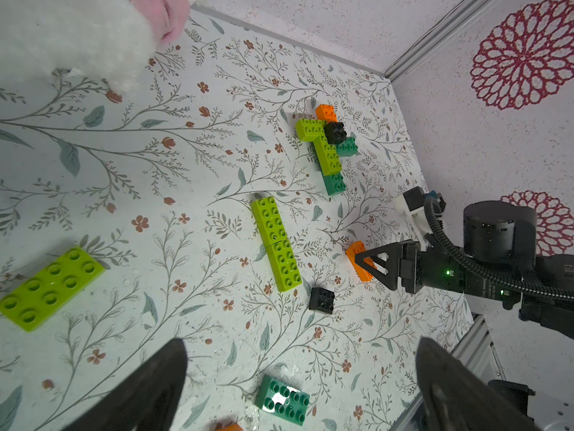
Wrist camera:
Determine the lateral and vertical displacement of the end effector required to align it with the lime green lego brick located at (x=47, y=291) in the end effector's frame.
Left 22.3 cm, then down 6.3 cm

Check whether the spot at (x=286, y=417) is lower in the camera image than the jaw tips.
Yes

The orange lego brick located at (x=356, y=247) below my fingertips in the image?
No

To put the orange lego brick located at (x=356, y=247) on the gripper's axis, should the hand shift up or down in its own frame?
Down

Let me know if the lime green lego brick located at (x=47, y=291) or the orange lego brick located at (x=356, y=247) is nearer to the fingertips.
The lime green lego brick

